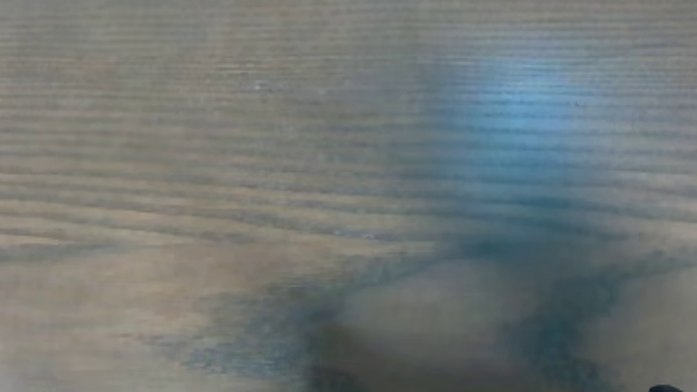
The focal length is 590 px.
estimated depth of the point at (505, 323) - 192 mm
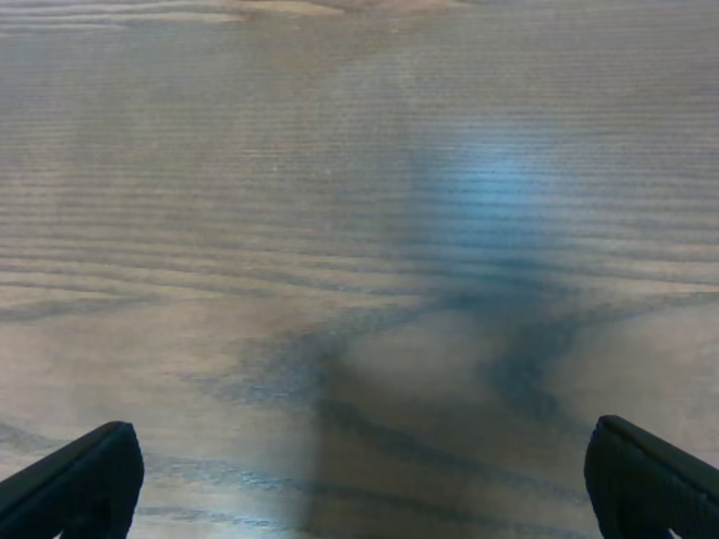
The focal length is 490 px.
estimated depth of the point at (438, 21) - 276 mm
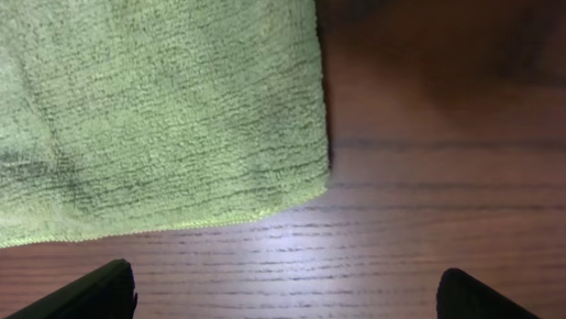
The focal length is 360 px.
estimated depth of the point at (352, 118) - 149 mm
